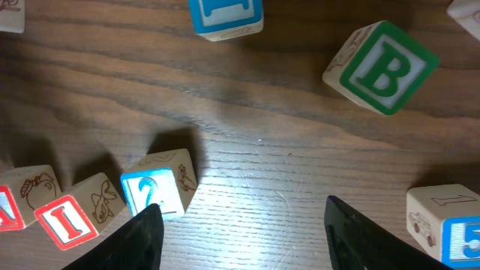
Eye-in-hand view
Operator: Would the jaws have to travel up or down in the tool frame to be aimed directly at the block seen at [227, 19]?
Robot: up
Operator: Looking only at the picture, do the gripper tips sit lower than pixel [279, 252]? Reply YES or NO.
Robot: NO.
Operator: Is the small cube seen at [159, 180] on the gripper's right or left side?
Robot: left
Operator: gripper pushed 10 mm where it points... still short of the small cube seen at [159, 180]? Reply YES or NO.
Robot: YES.
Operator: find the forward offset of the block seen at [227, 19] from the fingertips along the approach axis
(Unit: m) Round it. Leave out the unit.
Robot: 0.04
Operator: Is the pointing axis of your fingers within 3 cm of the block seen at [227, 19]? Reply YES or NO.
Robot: NO.
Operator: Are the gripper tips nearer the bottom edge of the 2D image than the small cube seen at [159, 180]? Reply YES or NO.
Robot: YES.
